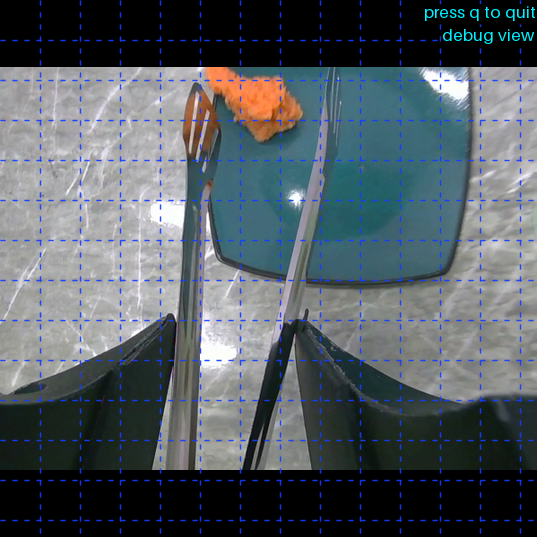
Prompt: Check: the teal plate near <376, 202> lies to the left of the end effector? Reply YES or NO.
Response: NO

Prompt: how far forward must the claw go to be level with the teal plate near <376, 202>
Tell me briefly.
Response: 5.1 in forward.

